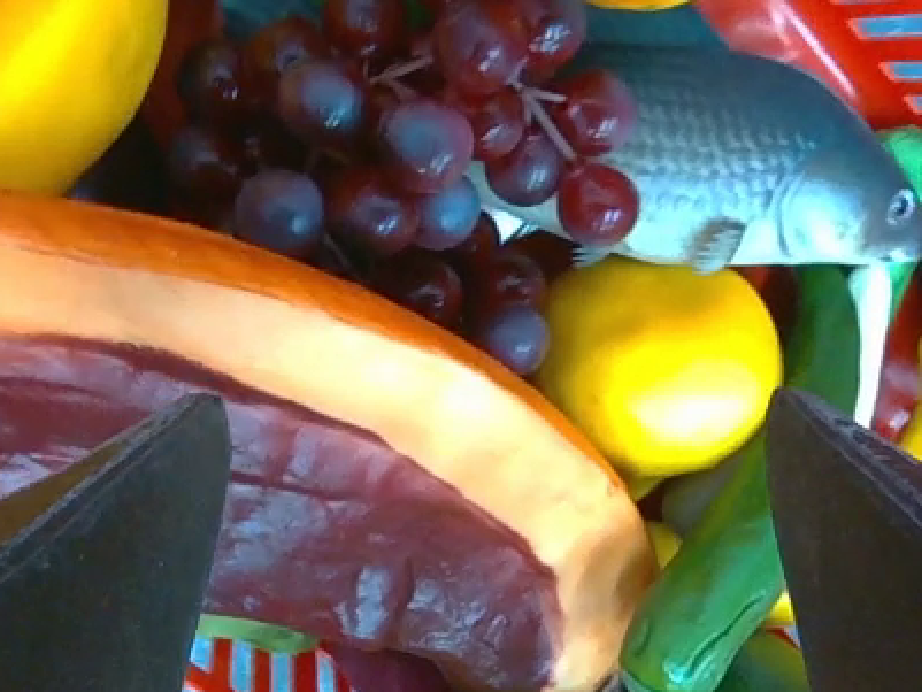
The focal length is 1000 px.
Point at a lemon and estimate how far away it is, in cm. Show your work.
Pixel: (663, 364)
Endpoints: (651, 476), (671, 268)
Apparent size = sqrt((671 - 651)**2 + (476 - 268)**2) = 209 px
True size ~ 5.8 cm
Depth = focal length * true size / apparent size = 1000 * 5.8 / 209 = 27.8 cm
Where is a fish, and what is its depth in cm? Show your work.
Pixel: (764, 173)
Endpoints: (749, 54), (749, 263)
Apparent size = 263 - 54 = 209 px
True size ~ 5.7 cm
Depth = focal length * true size / apparent size = 1000 * 5.7 / 209 = 27.3 cm
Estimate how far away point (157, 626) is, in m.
0.117
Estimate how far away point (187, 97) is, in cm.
23.1
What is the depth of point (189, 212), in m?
0.235
